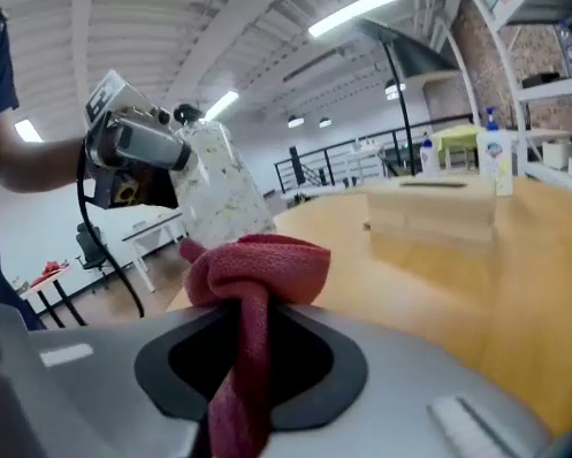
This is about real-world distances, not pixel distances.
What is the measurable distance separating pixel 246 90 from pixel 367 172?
325.0 cm

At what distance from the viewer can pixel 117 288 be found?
1894mm

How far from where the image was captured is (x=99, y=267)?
6.439ft

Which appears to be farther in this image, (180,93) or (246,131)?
(246,131)

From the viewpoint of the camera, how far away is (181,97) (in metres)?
2.096

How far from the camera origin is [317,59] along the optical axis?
8.373 feet

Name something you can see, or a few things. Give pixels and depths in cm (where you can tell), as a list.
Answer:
- cloth (258, 267): 10.1 cm
- dispenser (219, 184)

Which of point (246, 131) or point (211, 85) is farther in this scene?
point (246, 131)

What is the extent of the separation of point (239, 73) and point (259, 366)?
13.144 feet

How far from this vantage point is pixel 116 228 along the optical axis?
2.404 meters

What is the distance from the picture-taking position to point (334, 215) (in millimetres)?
501

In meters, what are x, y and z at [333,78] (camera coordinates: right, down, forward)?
(1.308, -3.642, 3.399)

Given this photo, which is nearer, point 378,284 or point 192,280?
point 192,280

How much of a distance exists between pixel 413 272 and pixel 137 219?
399.1 cm

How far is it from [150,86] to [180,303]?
3.391 meters

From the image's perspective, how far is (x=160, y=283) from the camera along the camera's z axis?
1873 millimetres

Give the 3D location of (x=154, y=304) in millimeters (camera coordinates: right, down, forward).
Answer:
(-1376, 856, 1483)

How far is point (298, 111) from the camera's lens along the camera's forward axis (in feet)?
15.747
